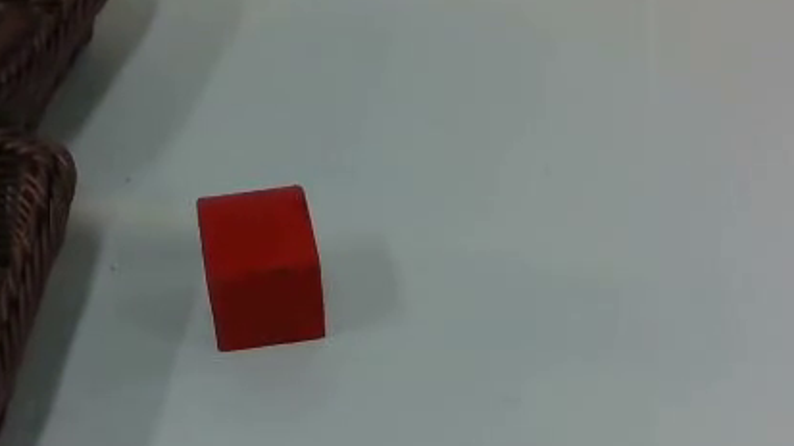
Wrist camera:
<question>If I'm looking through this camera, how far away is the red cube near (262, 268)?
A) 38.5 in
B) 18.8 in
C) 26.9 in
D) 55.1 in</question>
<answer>B)</answer>
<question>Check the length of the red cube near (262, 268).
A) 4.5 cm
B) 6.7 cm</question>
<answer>B)</answer>
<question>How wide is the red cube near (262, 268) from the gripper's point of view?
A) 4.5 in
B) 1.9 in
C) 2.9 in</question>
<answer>B)</answer>
